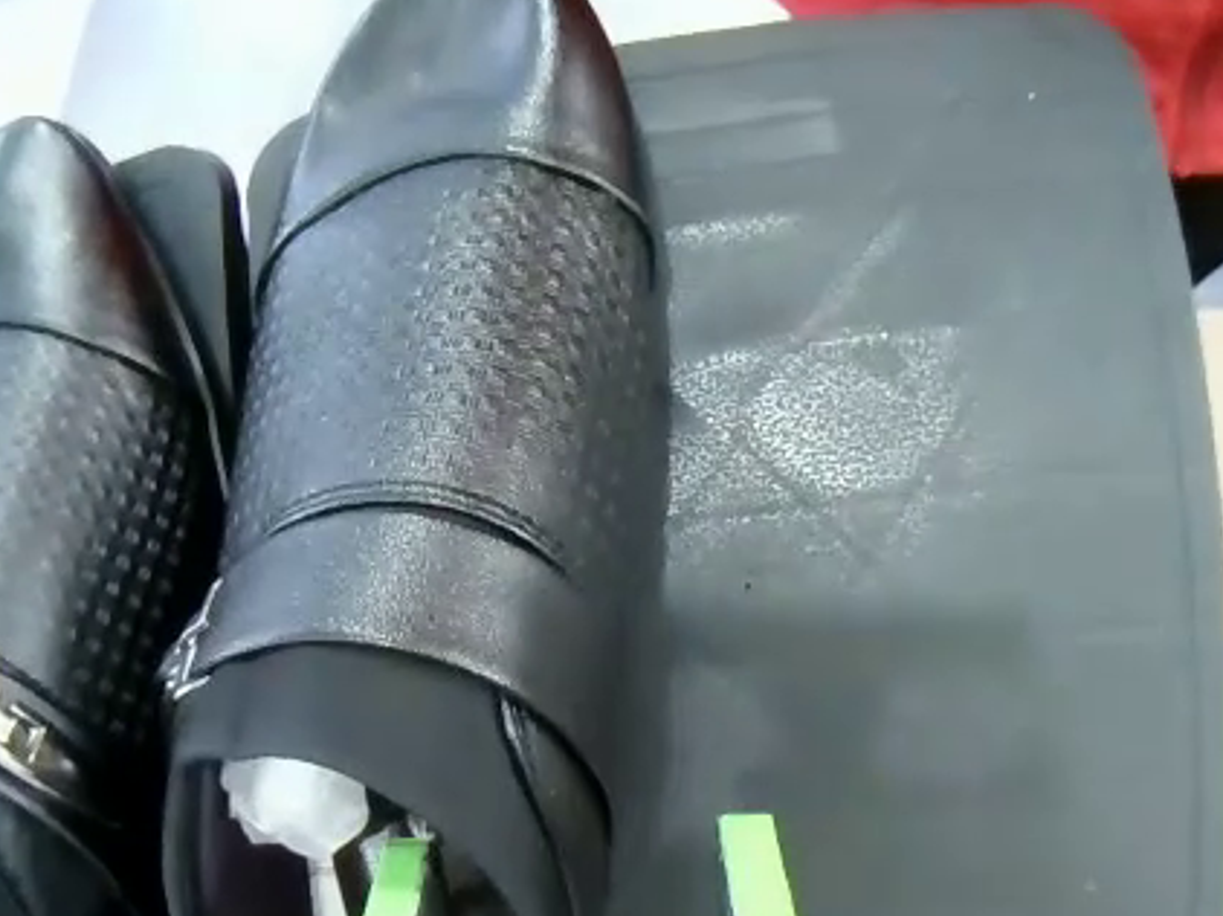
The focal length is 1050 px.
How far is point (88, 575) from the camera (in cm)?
19.5
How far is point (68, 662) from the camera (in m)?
0.186
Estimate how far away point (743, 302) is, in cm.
21.5
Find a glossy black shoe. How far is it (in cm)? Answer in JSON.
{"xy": [439, 566], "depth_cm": 14.6}
